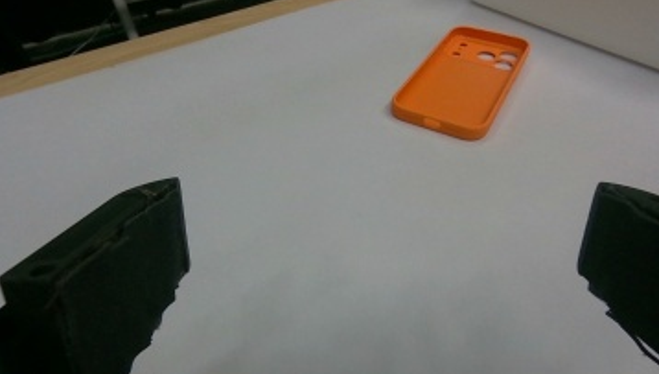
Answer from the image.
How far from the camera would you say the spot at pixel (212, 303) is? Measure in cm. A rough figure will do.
20
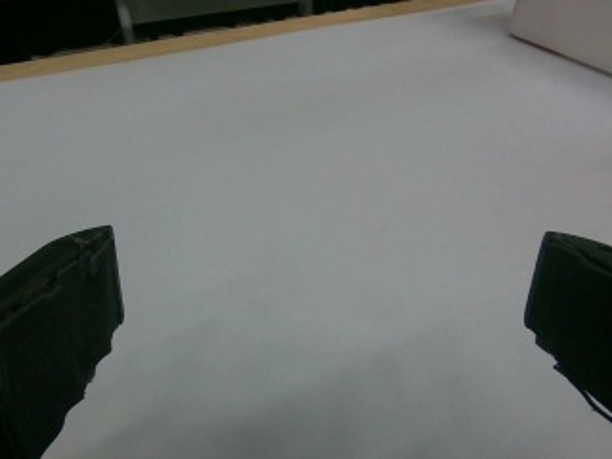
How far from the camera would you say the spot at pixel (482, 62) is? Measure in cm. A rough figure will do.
39
